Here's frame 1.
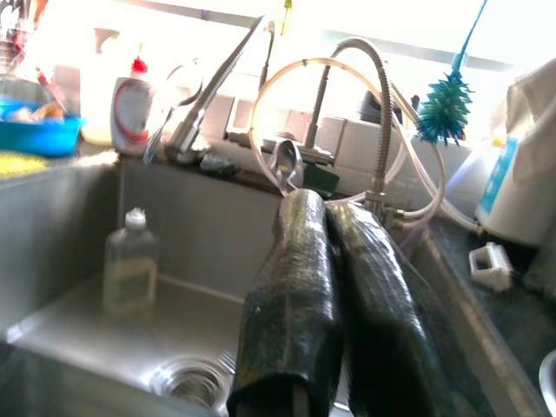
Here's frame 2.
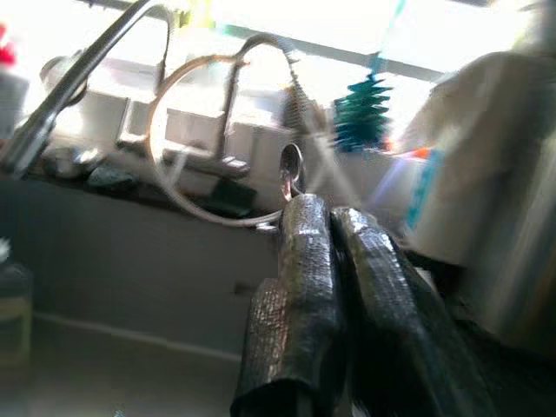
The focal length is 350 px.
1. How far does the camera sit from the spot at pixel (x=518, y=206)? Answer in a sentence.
The z-distance from the camera to the spot at pixel (x=518, y=206) is 31.9 cm.
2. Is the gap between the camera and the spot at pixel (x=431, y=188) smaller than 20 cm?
No
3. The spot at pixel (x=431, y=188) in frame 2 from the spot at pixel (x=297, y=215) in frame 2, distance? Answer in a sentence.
The distance of the spot at pixel (x=431, y=188) in frame 2 from the spot at pixel (x=297, y=215) in frame 2 is about 38.2 cm.
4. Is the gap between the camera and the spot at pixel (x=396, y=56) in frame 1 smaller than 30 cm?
No
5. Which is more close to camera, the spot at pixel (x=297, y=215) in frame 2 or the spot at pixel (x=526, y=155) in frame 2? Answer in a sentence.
Of the spot at pixel (x=297, y=215) in frame 2 and the spot at pixel (x=526, y=155) in frame 2, nearest the camera position is the spot at pixel (x=297, y=215) in frame 2.
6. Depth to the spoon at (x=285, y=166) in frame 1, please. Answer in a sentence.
The distance between the camera and the spoon at (x=285, y=166) in frame 1 comes out to 54.5 cm.
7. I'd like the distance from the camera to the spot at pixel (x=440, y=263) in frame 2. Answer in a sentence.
The spot at pixel (x=440, y=263) in frame 2 lies at roughly 41.7 cm from the camera.
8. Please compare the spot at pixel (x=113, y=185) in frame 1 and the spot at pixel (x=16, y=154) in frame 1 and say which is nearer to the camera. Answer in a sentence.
Of the two, the spot at pixel (x=113, y=185) in frame 1 and the spot at pixel (x=16, y=154) in frame 1, the one nearest the camera is the spot at pixel (x=16, y=154) in frame 1.
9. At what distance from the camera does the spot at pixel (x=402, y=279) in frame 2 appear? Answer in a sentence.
The depth of the spot at pixel (x=402, y=279) in frame 2 is 6.4 cm.
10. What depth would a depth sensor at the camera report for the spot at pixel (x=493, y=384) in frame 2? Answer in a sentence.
Measured from the camera, the spot at pixel (x=493, y=384) in frame 2 is 26.2 cm away.
